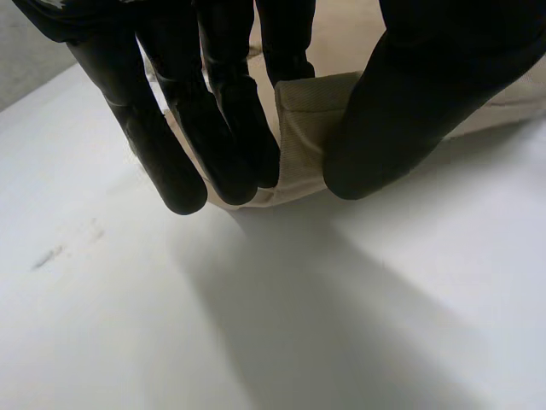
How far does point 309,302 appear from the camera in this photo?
0.181 meters

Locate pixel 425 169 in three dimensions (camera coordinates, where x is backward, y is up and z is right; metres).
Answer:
(-0.207, 0.024, 0.094)

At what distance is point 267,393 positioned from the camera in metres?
0.161

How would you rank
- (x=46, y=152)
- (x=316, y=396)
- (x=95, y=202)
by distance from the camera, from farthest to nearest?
(x=46, y=152)
(x=95, y=202)
(x=316, y=396)

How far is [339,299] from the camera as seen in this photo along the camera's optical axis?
178 millimetres

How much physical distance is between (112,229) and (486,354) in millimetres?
252

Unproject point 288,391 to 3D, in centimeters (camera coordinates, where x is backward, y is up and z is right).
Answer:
(-15.9, -8.8, 0.7)

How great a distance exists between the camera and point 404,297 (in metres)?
0.170

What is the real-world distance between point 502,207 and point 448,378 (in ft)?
0.312

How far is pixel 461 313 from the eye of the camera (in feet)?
0.525

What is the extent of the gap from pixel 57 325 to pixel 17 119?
1.679 feet

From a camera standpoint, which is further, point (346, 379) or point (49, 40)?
point (49, 40)

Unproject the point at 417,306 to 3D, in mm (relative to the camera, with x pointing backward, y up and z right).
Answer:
(-167, -49, 72)

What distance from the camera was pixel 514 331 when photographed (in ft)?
0.495

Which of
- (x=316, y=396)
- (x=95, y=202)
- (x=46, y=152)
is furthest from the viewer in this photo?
(x=46, y=152)

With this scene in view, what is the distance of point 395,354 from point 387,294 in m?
0.029

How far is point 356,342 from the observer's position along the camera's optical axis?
16.4cm

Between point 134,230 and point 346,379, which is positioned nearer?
point 346,379

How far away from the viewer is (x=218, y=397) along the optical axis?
166 millimetres

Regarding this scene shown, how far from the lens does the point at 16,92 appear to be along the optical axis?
655mm

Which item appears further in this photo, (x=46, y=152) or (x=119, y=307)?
(x=46, y=152)

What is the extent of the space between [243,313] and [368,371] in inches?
2.78

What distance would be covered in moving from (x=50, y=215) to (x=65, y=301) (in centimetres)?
11.6
